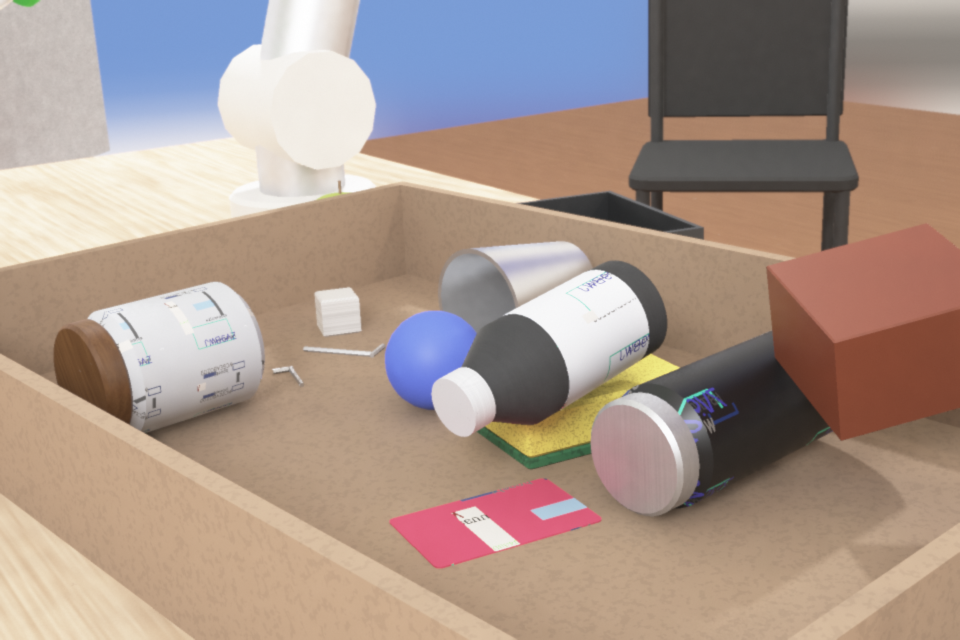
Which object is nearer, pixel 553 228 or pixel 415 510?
pixel 415 510

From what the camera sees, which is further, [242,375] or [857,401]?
[242,375]

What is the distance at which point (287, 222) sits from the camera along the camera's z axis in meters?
0.908

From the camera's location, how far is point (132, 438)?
511 millimetres

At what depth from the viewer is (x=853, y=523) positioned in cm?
56.7

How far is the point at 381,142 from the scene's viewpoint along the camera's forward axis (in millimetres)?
5650

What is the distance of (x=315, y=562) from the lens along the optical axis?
41.5 centimetres

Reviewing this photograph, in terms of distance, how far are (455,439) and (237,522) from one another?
9.39 inches

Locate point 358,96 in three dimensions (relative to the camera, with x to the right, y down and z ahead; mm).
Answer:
(-109, -200, 1123)

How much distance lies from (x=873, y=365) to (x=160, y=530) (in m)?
0.303

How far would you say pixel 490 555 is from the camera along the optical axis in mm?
553

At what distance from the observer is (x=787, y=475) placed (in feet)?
2.026

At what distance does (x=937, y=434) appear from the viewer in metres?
0.657

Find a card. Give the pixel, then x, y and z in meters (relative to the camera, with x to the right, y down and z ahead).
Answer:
(493,522), at (0.006, 0.094, 0.581)

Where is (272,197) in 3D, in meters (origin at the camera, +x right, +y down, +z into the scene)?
(-0.189, -0.111, 1.140)

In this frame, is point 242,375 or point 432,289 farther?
point 432,289

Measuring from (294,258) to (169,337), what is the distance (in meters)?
0.249

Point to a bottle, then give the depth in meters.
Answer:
(554, 350), 0.593 meters

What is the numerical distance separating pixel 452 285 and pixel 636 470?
26.2cm
